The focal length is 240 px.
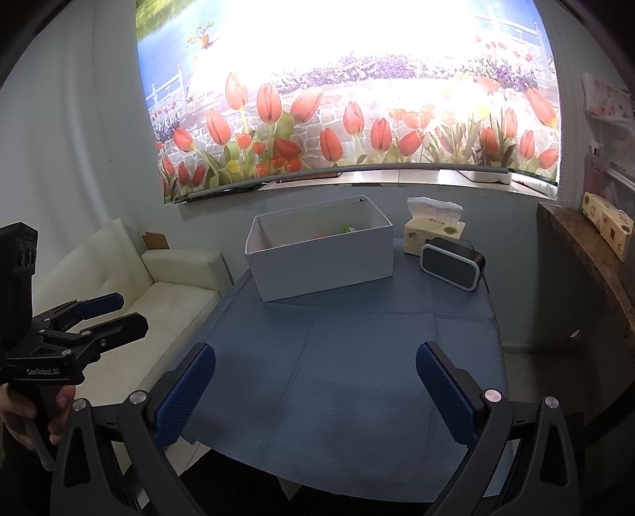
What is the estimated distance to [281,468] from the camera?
9.14 inches

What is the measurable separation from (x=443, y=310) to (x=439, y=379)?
0.368 m

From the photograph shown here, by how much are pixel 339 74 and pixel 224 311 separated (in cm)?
66.1

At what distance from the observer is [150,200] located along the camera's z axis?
3.385ft

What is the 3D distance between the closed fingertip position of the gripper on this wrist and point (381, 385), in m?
0.238

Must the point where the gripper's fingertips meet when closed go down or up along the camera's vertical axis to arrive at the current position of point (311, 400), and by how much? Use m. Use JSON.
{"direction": "down", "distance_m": 0.141}

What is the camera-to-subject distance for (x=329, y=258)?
465 mm

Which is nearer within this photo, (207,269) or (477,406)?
(477,406)

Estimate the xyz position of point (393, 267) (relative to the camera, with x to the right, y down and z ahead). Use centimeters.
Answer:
(18.0, -1.5, 52.9)

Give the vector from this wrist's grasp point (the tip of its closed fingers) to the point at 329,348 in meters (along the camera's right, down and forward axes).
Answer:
(0.025, 0.084, 0.255)

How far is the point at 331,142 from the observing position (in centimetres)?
61.4

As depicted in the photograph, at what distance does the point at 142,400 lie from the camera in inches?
2.39

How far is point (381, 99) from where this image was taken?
1.647 feet

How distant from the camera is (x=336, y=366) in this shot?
0.352 meters

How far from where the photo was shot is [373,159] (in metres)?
0.616

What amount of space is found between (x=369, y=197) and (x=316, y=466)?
0.677 m

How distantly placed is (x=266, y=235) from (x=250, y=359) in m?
0.354

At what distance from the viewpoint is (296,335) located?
420 millimetres

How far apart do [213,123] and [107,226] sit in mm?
859

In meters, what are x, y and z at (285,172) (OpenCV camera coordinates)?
(-0.085, -0.311, 0.703)

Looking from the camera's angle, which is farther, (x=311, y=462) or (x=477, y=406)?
(x=311, y=462)

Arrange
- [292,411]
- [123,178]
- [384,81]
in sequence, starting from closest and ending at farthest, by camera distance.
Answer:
[292,411], [384,81], [123,178]

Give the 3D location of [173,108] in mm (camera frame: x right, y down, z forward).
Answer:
(-516, -609, 635)

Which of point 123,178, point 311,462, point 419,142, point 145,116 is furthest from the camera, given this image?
point 123,178

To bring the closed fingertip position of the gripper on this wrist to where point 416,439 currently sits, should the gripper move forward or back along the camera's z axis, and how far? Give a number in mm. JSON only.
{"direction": "forward", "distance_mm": 104}

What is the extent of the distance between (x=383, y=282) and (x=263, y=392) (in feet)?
1.044

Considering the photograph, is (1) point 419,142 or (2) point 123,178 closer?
(1) point 419,142
